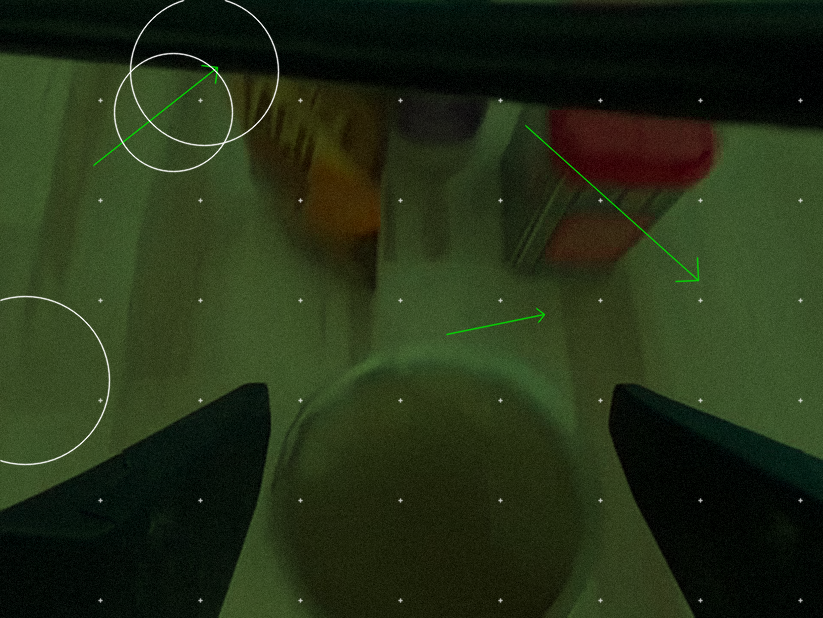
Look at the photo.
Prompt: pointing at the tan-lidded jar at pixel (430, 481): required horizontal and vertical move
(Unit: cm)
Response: 0.3 to the left, 0.8 down

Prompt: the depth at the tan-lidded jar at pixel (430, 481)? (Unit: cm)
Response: 10.1

